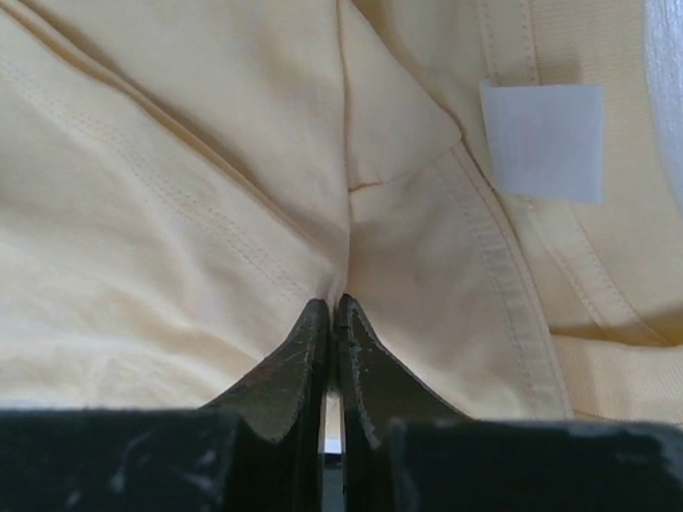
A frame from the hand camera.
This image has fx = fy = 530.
I'd like the distance from the camera to the point at (419, 195). (Unit: m)
Answer: 0.135
Is the point at (228, 39) more distant from the camera than 0.2 metres?
Answer: No
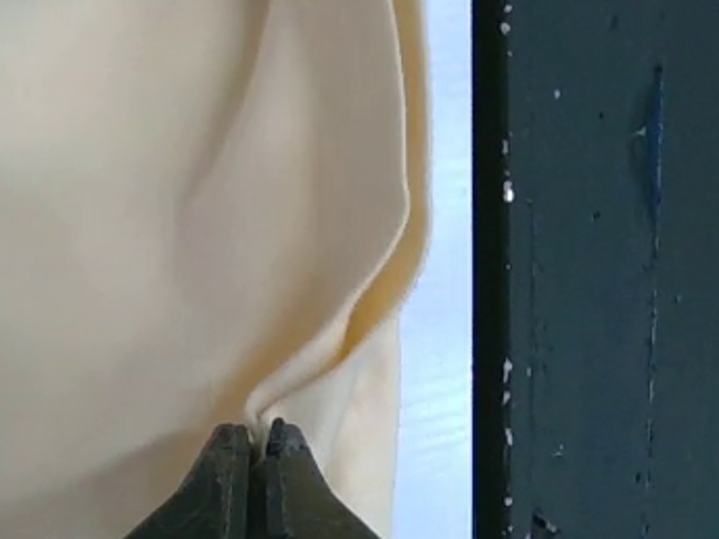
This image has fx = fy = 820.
I'd like the distance from the camera to the point at (678, 193). (Unit: m)
Answer: 0.293
Is the point at (3, 76) more distant from the camera than 0.07 metres?
Answer: Yes
